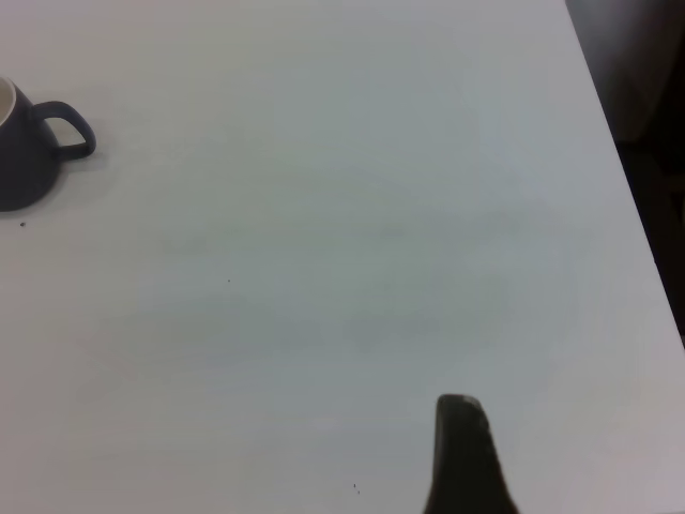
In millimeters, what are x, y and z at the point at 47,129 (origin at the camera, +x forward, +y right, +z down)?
(550, -242, -112)

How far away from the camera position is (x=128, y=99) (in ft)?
2.050

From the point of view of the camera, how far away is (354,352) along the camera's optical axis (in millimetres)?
495

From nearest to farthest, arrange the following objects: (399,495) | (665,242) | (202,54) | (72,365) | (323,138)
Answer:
(399,495), (72,365), (323,138), (202,54), (665,242)

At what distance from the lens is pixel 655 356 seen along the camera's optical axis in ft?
1.603

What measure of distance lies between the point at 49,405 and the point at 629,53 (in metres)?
1.032

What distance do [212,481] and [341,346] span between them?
0.436 ft

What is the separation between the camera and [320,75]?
0.634 meters

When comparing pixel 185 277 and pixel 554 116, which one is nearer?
pixel 185 277

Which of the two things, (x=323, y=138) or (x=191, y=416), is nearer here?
(x=191, y=416)

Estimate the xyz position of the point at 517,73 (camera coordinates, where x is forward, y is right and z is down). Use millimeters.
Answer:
(629, 173, -182)

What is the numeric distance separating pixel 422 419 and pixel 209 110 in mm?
346

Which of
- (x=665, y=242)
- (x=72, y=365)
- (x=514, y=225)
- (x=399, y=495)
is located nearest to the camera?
(x=399, y=495)

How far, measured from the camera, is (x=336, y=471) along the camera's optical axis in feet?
1.487

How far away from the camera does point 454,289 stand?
0.519m

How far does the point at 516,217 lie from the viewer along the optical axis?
551 millimetres

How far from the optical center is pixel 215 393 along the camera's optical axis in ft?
1.582

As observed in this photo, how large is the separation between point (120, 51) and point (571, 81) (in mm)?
440

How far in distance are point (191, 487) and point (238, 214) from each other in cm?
22.4

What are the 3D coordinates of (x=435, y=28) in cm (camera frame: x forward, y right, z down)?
(66.2, 9.9, -23.7)

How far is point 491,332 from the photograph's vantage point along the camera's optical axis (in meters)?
0.501

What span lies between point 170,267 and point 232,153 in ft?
0.406
